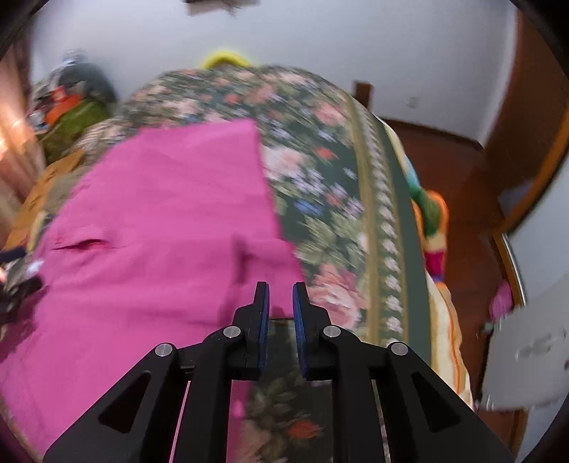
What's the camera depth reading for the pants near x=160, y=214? 8.1 inches.
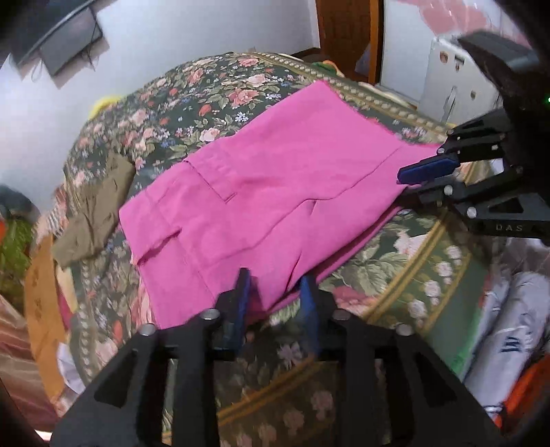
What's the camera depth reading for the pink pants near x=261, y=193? 7.1 inches.
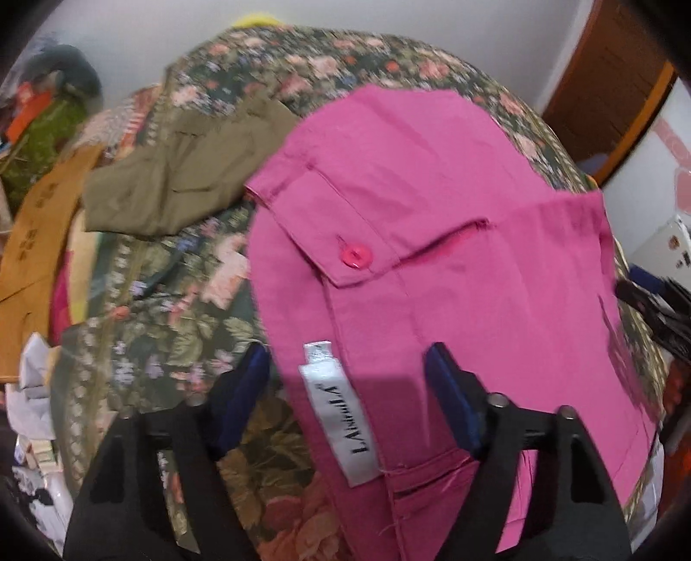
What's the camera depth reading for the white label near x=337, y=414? 4.1 inches.
